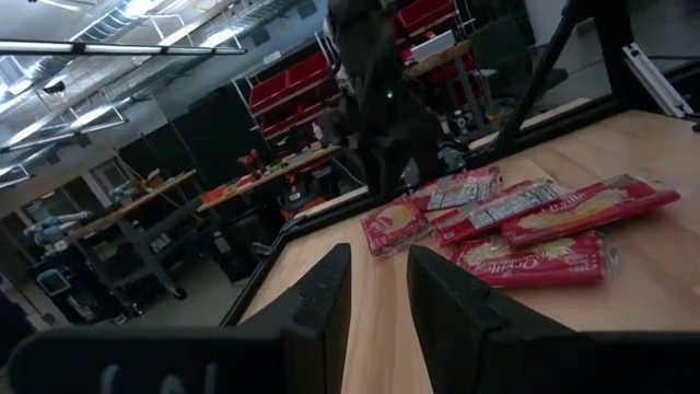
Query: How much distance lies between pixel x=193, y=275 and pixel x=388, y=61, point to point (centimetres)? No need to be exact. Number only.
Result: 389
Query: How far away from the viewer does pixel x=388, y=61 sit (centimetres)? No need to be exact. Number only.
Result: 41
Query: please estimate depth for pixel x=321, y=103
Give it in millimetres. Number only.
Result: 3554
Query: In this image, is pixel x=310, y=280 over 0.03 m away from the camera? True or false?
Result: true
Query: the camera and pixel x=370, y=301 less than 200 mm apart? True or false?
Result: false
